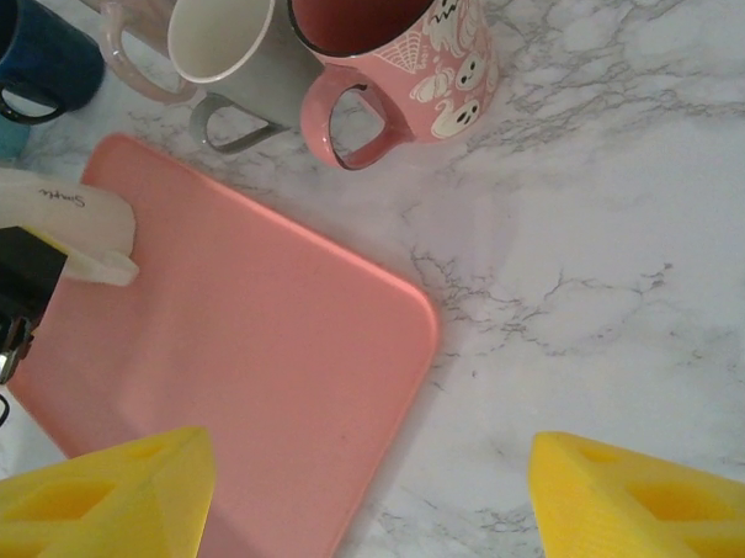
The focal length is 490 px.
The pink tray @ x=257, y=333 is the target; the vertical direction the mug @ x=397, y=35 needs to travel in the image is down.
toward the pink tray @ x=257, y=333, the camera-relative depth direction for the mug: farther
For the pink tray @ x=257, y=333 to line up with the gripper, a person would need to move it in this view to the right.
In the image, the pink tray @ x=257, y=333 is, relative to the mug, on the left.
